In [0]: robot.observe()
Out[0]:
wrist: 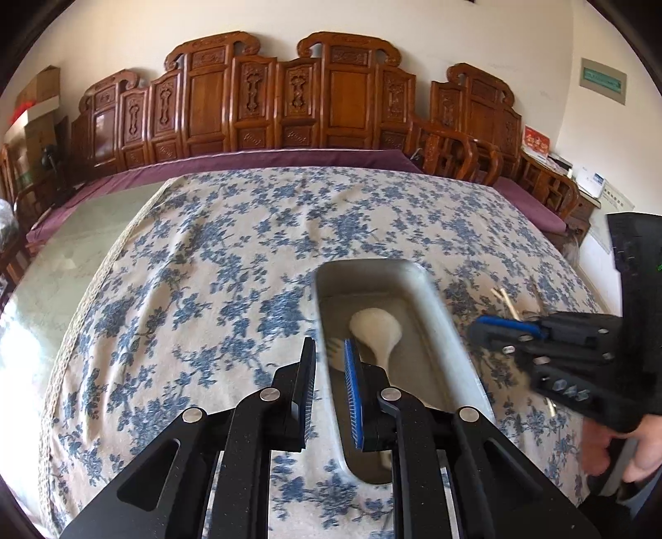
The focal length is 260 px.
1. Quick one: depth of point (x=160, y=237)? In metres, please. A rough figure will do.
0.36
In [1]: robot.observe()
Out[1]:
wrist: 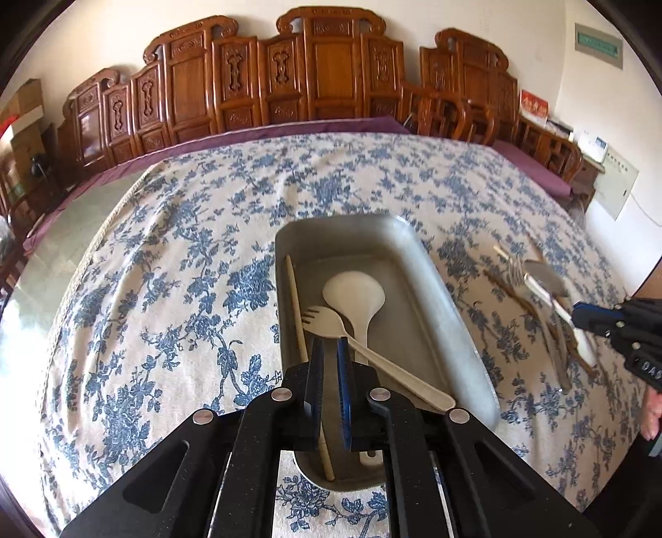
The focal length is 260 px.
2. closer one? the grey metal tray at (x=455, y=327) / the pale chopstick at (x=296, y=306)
grey metal tray
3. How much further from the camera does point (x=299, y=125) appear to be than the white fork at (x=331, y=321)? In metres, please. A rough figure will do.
0.76
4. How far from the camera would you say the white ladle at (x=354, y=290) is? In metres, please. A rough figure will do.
0.21
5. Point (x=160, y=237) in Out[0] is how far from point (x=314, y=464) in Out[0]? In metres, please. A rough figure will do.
0.41
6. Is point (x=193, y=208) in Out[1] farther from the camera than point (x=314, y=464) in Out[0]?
yep
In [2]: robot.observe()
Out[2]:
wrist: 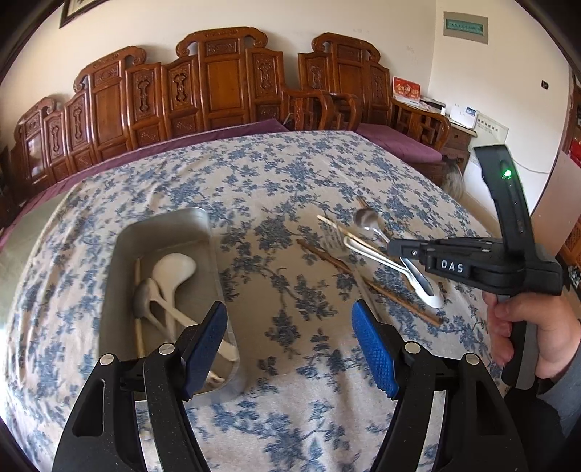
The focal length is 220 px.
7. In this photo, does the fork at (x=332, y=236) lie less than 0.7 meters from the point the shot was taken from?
yep
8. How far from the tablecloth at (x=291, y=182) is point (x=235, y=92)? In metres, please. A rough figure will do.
1.01
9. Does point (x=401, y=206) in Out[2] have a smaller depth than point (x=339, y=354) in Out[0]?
nope
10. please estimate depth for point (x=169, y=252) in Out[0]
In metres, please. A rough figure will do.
0.33
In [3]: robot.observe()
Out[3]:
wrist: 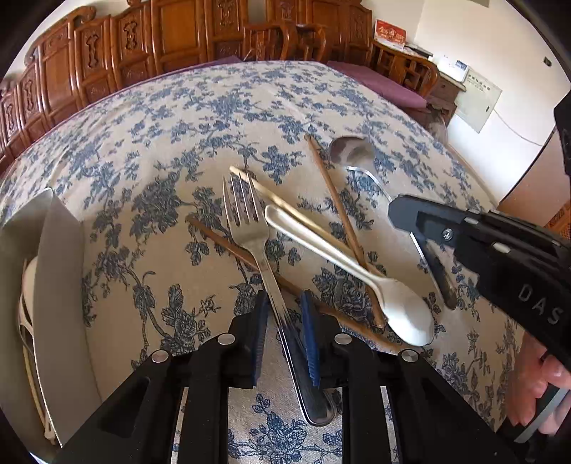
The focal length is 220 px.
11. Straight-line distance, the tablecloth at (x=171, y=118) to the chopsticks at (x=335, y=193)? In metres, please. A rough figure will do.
0.25
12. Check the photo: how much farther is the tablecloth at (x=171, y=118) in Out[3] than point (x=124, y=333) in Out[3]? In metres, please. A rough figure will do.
0.13
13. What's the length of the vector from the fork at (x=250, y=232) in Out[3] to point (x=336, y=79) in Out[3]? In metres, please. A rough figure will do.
0.46
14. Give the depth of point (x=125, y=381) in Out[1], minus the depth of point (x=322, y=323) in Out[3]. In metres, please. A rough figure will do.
0.08
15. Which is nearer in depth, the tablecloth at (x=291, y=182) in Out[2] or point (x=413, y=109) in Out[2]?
tablecloth at (x=291, y=182) in Out[2]
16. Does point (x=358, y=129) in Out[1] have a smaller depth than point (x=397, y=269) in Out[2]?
nope
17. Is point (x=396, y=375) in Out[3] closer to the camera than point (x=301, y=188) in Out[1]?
yep
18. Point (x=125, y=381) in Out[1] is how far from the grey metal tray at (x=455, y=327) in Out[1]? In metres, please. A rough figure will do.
0.29
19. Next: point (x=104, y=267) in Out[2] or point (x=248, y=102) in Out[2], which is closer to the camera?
point (x=104, y=267) in Out[2]
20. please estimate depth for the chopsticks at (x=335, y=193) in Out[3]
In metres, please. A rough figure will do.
0.18
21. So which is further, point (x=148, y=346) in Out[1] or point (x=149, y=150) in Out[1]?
point (x=149, y=150) in Out[1]
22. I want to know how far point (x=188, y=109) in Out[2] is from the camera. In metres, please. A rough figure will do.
0.97
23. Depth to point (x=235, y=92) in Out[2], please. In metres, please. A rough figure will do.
1.01
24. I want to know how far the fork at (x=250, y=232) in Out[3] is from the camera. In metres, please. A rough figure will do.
0.16
